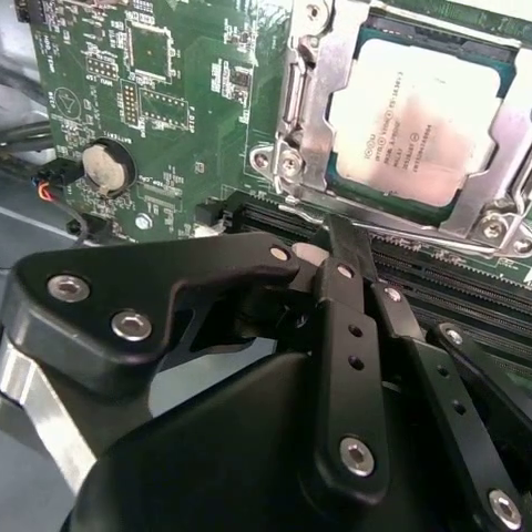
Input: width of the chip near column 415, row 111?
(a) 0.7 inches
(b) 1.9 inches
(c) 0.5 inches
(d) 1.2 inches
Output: (b) 1.9 inches
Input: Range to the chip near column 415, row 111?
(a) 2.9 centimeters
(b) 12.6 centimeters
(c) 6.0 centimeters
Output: (b) 12.6 centimeters
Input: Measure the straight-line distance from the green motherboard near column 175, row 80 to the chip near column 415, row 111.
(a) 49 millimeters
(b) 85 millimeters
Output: (b) 85 millimeters
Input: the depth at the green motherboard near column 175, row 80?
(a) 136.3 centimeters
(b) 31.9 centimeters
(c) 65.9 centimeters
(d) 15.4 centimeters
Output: (d) 15.4 centimeters
